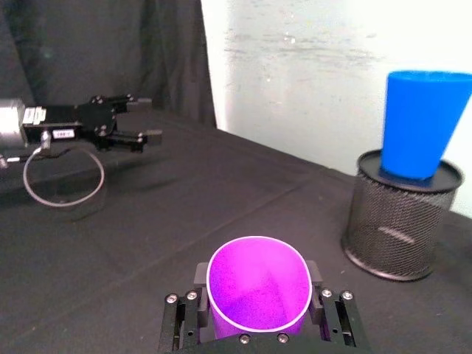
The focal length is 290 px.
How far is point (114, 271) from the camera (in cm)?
28.4
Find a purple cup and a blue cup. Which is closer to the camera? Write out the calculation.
Purple cup: pixel (258, 276), depth ≈ 17.1 cm
Blue cup: pixel (426, 101), depth ≈ 21.0 cm
Comparison: 17.1 < 21.0
Answer: purple cup
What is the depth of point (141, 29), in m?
0.82
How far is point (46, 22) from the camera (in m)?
0.70
